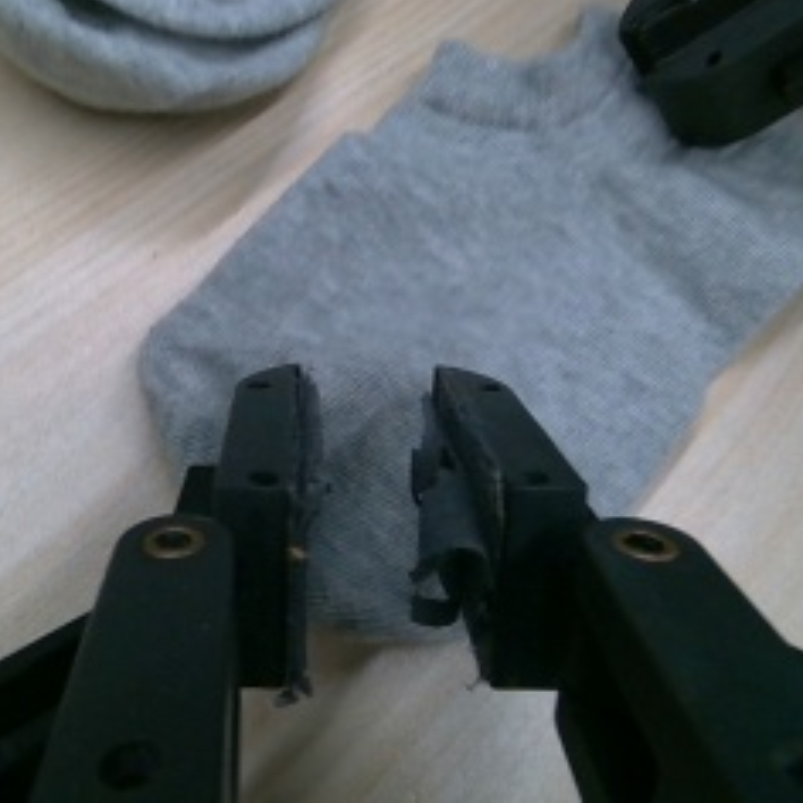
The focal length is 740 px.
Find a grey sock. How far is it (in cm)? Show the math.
Position in the image: (508, 239)
Edges: (346, 141), (655, 472)
Apparent size = √((655 − 346)² + (472 − 141)²) = 453 px
Physical size ≈ 7.3 cm
Depth = focal length × physical size / apparent size = 740 × 7.3 / 453 = 11.9 cm
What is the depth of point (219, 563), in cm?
6.6
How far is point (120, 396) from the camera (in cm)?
11.7
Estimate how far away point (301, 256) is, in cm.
11.7
